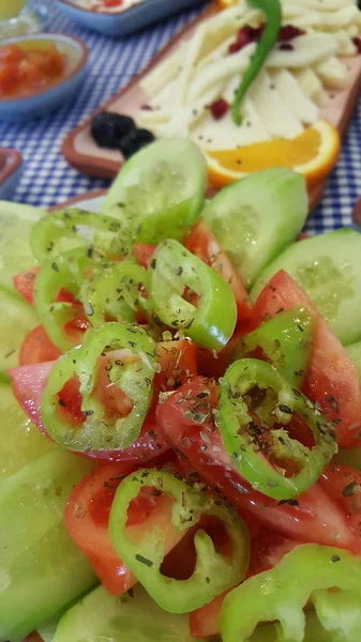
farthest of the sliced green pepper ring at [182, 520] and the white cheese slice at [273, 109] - The white cheese slice.
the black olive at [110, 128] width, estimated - 19 millimeters.
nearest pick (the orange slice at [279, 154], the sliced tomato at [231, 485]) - The sliced tomato.
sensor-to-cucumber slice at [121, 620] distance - 225 millimeters.
